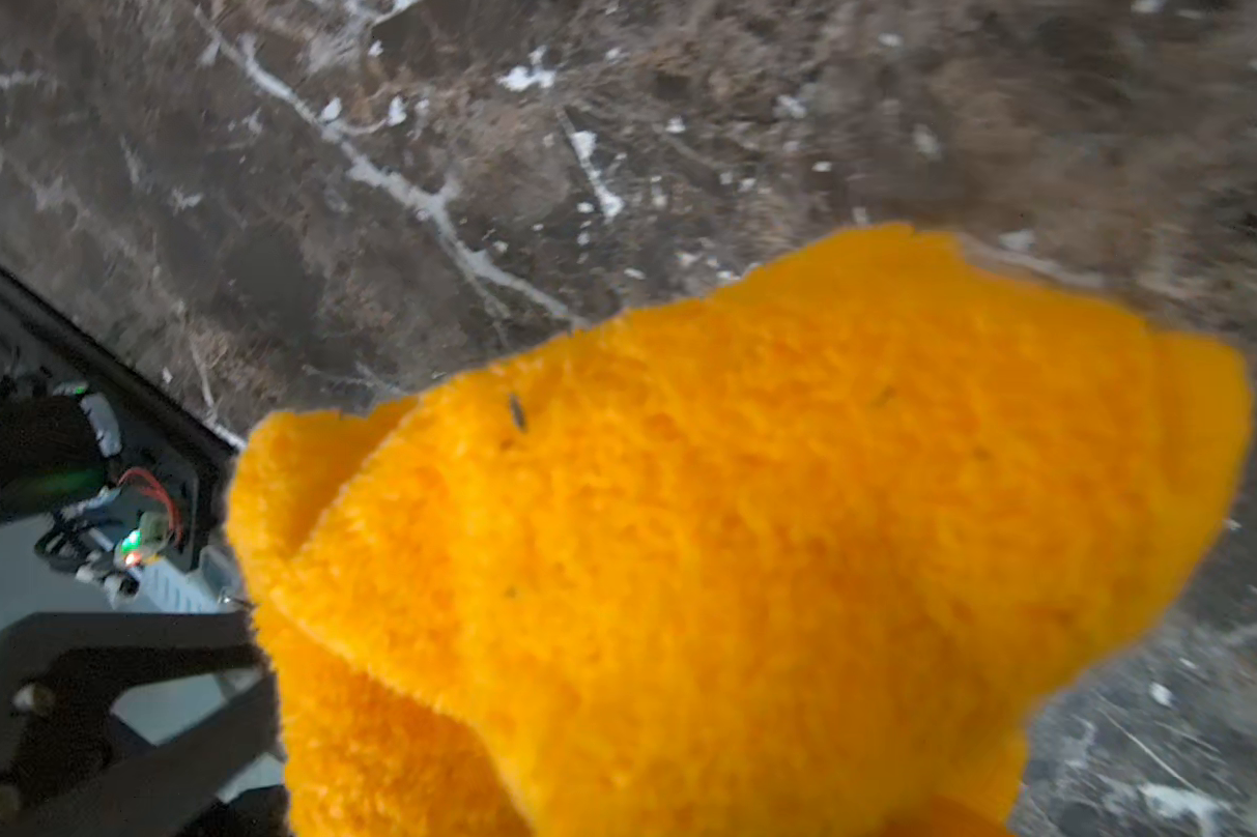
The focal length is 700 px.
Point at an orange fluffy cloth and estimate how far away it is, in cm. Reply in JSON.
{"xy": [683, 597], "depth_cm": 6.4}
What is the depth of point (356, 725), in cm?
8.1
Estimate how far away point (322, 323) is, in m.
0.329
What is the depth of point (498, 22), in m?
0.257
